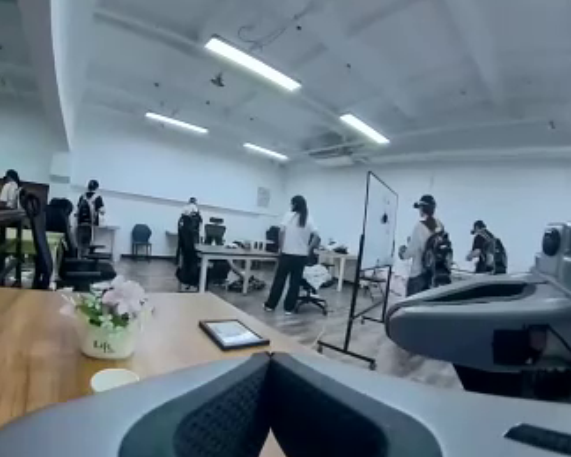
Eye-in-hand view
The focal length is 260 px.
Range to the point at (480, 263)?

Roughly 368.8 centimeters from the viewpoint.

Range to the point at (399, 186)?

Roughly 558.5 centimeters from the viewpoint.

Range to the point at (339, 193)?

Roughly 621.3 centimeters from the viewpoint.

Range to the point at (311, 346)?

Roughly 262.9 centimeters from the viewpoint.

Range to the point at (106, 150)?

Roughly 485.7 centimeters from the viewpoint.

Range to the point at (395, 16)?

Roughly 262.5 centimeters from the viewpoint.

